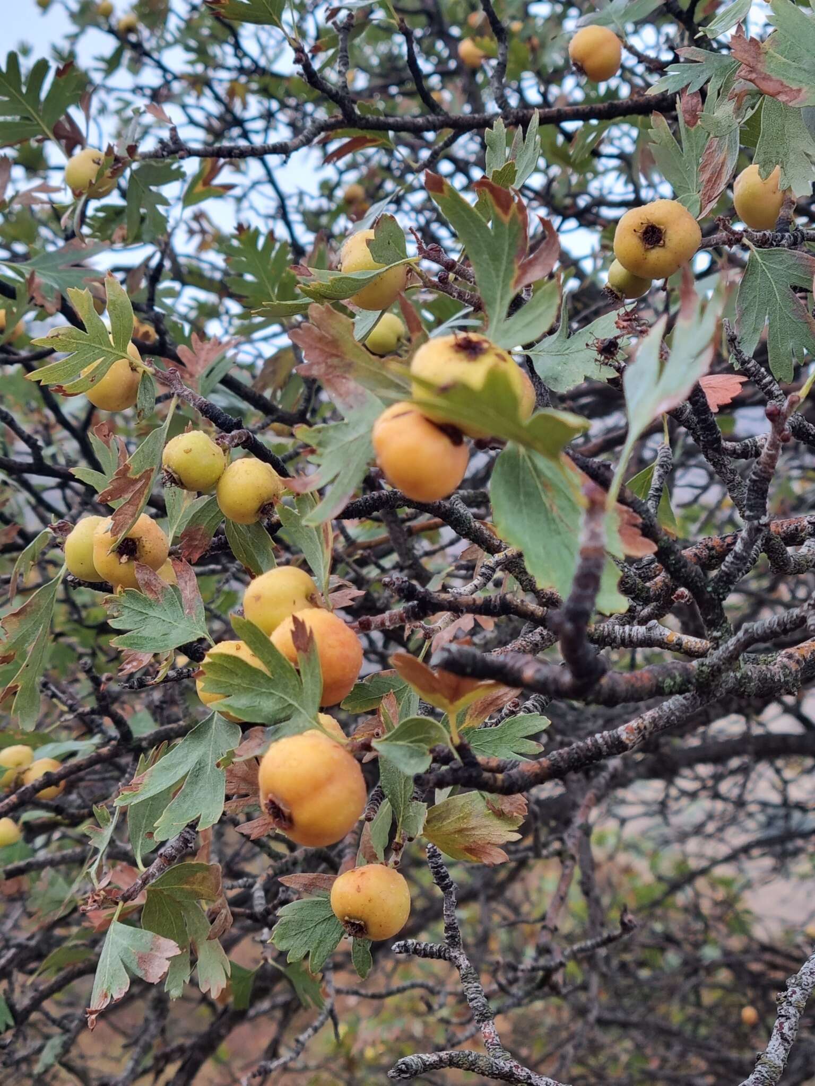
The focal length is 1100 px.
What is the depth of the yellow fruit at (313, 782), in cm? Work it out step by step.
Edges: (312, 730), (312, 847)
Physical size ≈ 2.3 cm
Size in pixels = 847 − 730 = 117 px
Depth = focal length × physical size ÷ size in pixels = 1100 × 2.3 ÷ 117 = 21.6 cm
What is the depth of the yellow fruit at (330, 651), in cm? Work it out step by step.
Edges: (287, 616), (347, 695)
Physical size ≈ 2.1 cm
Size in pixels = √((347 − 287)² + (695 − 616)²) = 99 px
Depth = focal length × physical size ÷ size in pixels = 1100 × 2.1 ÷ 99 = 23.3 cm
